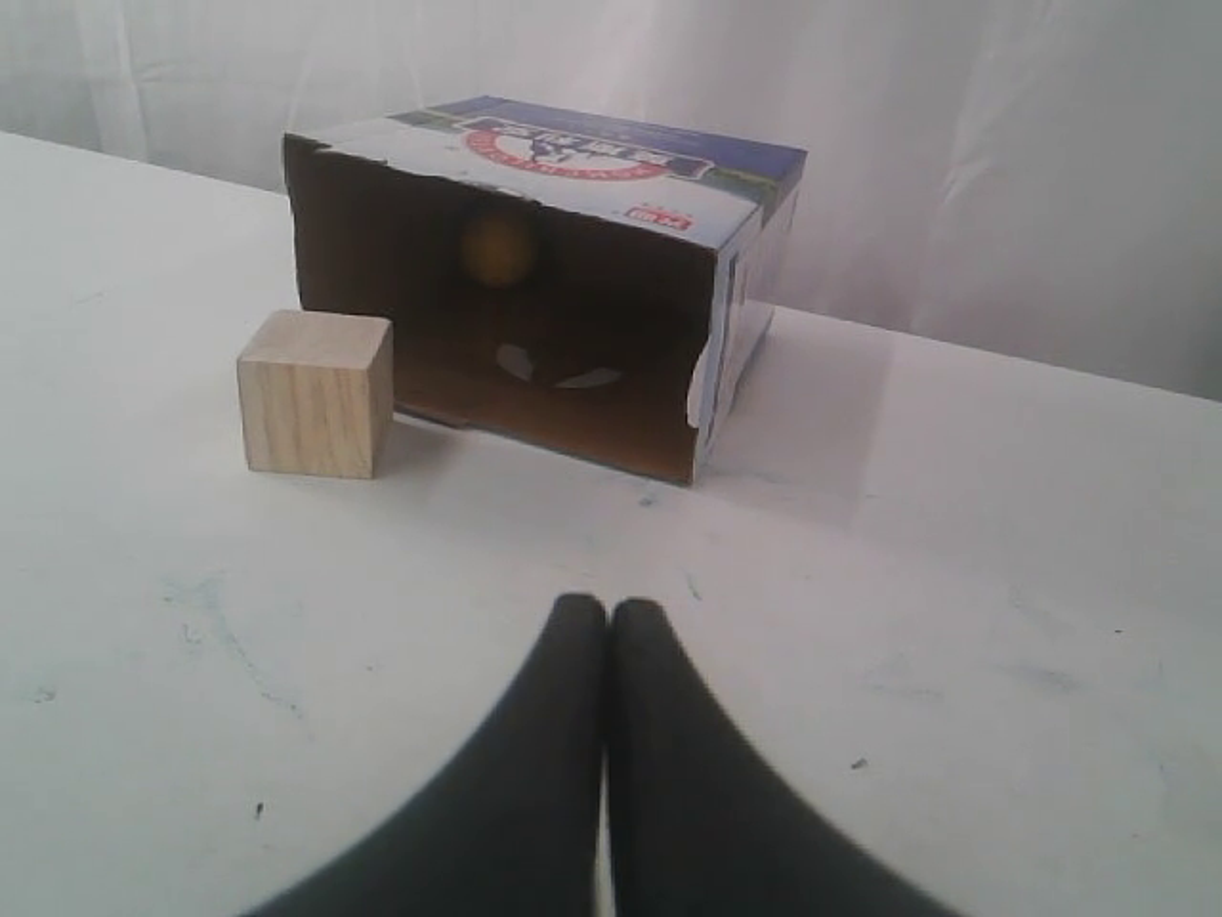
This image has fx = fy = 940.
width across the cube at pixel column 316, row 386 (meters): 0.072
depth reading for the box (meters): 0.601
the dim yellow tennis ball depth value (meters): 0.647
